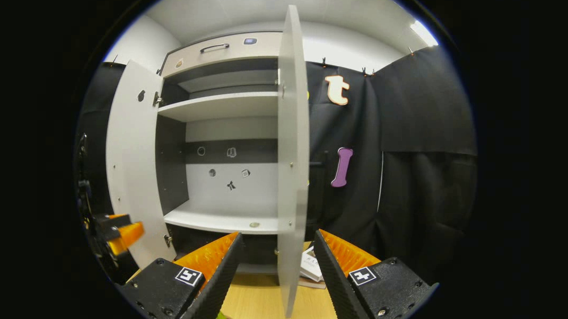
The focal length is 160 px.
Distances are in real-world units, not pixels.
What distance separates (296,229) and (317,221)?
0.872 meters

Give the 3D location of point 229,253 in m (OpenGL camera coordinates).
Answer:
(-0.041, -0.080, -0.097)

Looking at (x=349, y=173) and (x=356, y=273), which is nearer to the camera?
(x=356, y=273)

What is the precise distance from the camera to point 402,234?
68.9 cm

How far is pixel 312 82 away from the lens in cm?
90.4

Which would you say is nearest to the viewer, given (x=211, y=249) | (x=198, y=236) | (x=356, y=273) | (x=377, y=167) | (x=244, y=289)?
(x=356, y=273)

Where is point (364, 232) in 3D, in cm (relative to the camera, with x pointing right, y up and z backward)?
(63.9, -61.2, -99.1)

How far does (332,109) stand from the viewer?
0.930 meters

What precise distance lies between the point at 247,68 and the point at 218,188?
0.595m

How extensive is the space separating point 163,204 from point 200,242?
24.8 centimetres

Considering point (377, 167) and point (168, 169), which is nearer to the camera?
point (168, 169)

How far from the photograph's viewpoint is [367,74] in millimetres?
915

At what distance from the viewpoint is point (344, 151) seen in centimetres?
96.5

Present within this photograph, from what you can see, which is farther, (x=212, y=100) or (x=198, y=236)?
(x=198, y=236)

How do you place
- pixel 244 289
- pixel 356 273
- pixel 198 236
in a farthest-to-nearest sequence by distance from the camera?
pixel 198 236 → pixel 244 289 → pixel 356 273

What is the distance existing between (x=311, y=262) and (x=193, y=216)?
494 mm

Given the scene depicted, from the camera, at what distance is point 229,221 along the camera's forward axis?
487 millimetres

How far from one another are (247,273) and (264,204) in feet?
1.171

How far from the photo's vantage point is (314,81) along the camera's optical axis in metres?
0.906

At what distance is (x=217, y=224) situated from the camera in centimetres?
44.9

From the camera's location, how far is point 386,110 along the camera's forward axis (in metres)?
0.854

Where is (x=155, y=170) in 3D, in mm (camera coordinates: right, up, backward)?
(-450, -24, -424)

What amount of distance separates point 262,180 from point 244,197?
121 millimetres
